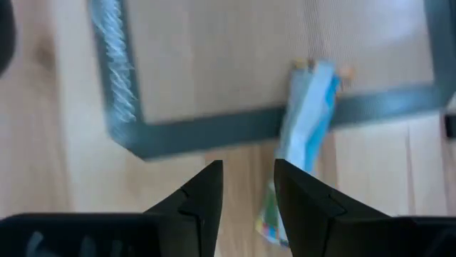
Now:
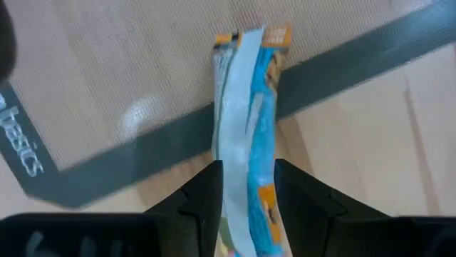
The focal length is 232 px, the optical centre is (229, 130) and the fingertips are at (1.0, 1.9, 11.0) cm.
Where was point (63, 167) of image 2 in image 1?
[150, 123]
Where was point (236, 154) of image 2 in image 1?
[299, 146]
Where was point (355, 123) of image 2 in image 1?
[370, 151]
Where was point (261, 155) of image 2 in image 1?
[313, 152]
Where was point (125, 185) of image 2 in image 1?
[197, 149]
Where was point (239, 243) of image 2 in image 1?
[279, 220]
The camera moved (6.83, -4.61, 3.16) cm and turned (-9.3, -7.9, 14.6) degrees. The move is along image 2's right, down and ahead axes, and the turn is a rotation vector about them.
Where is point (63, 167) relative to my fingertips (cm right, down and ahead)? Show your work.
In image 1: (150, 123)
Lens distortion: small
With the camera's turn undone = (150, 123) rotated by (9.3, 7.9, -14.6) degrees = (179, 102)
Shift in x = 179 - 63 = 116 px
Pixels from centre = 179 - 229 = -50 px
Depth = (focal length · move right - pixels from centre · move ahead) / shift = (232 · 6.83 - (-50) · 3.16) / 116 = (1584.56 - (-158)) / 116 = 1742.56 / 116 = 15.0 cm
Right of the camera ≈ -10.9 cm
Down from the camera ≈ 2.4 cm
Offset = (right, down, depth) - fingertips = (-10.9, 2.4, 15.0) - (1.0, 1.9, 11.0) = (-11.9, 0.5, 4.0) cm
Between the fingers? no
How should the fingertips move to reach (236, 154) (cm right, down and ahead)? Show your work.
In image 1: (299, 146)
Lens distortion: small
With the camera's turn undone = (299, 146) rotated by (9.3, 7.9, -14.6) degrees = (333, 85)
Shift in x = 333 - 236 = 97 px
Pixels from centre = 333 - 229 = 104 px
Depth = (focal length · move right - pixels from centre · move ahead) / shift = (232 · 6.83 - 104 · 3.16) / 97 = (1584.56 - 328.64) / 97 = 1255.92 / 97 = 12.9 cm
Right of the camera = (x - centre x) · depth / focal length = (236 - 229) · 12.9 / 232 = 0.4 cm
Down from the camera = (y - centre y) · depth / focal length = (154 - 130) · 12.9 / 232 = 1.3 cm
Offset = (right, down, depth) - fingertips = (0.4, 1.3, 12.9) - (1.0, 1.9, 11.0) = (-0.6, -0.6, 1.9) cm
Between the fingers? no
